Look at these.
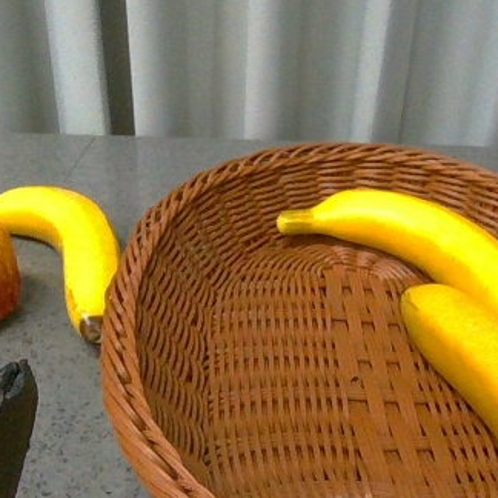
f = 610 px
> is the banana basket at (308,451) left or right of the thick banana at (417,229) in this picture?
Left.
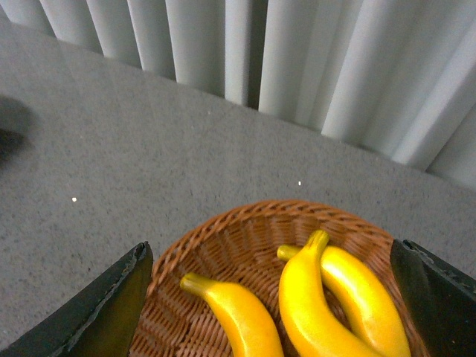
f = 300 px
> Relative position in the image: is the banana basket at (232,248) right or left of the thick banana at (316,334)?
Left.
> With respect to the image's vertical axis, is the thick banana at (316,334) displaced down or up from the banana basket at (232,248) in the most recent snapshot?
Down.
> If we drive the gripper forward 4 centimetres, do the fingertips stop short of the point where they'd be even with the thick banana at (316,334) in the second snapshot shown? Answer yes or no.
Yes.
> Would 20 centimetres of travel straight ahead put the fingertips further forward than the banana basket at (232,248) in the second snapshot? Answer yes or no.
Yes.
